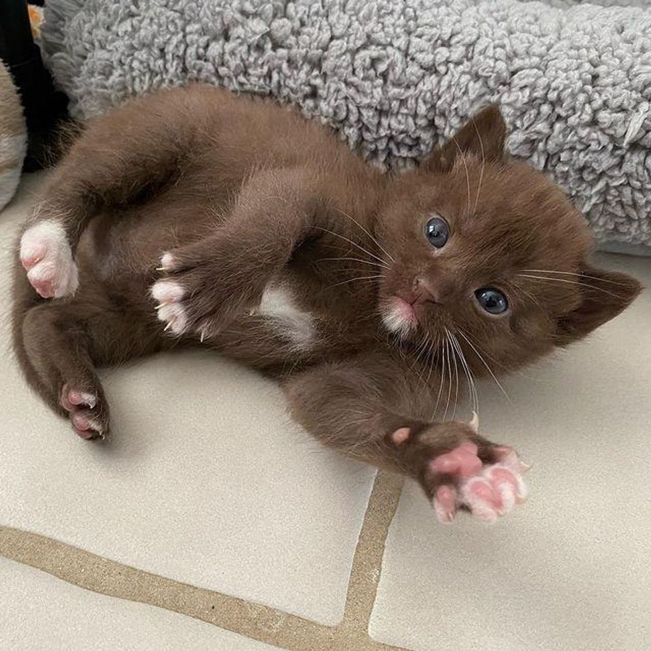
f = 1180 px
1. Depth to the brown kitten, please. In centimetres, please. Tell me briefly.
That's 34.7cm.
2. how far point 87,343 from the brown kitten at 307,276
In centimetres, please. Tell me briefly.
~7.0cm
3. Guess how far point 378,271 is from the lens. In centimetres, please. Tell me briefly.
34.4cm or so.
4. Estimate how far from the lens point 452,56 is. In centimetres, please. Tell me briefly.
Looks like 37.4cm.
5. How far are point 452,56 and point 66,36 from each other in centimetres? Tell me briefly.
My estimate is 13.7cm.
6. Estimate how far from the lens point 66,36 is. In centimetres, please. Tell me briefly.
Maybe 41.1cm.
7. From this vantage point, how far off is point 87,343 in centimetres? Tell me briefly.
Its depth is about 35.6cm.
